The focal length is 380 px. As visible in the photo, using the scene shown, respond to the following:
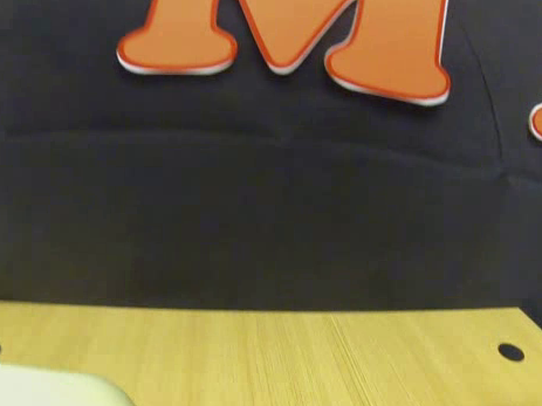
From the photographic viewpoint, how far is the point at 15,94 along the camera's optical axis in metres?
0.338

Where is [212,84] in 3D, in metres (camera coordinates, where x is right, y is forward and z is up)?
(-0.059, 0.377, 0.144)

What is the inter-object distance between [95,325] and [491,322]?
0.752 metres

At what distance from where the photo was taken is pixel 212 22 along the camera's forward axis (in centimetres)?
33.7

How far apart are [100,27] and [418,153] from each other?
0.402m

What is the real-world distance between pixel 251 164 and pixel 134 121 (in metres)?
0.145

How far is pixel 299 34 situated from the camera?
355 mm

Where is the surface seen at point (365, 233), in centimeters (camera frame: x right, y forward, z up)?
(13.3, 51.1, -4.5)

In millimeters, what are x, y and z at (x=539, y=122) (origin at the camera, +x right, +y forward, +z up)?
(398, 451, 164)

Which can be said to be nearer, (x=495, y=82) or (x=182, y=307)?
(x=495, y=82)

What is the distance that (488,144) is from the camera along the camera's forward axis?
461 mm

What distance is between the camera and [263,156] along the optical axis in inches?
17.00

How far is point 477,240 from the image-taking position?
0.545 meters

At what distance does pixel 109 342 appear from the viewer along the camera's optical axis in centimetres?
50.0

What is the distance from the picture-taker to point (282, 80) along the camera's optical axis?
0.384m

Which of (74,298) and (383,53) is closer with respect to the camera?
(383,53)

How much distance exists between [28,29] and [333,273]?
0.548 meters

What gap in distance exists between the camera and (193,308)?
56.5cm

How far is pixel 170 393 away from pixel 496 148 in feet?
1.948

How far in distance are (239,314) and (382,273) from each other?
0.251 metres
